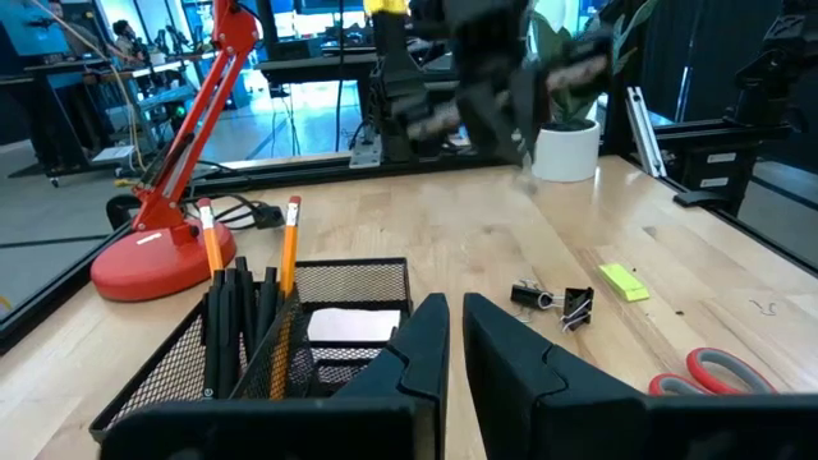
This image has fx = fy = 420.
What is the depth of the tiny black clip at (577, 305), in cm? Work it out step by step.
True size ~ 3.3 cm
Edge pixels: (574, 330), (580, 289)
Apparent size = sqrt((580 - 574)**2 + (330 - 289)**2) = 41 px
Distance from the camera = focal length * true size / apparent size = 420 * 3.3 / 41 = 33.8 cm
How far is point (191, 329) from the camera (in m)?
0.227
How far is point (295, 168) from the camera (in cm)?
70.2
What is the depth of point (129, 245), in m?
0.459
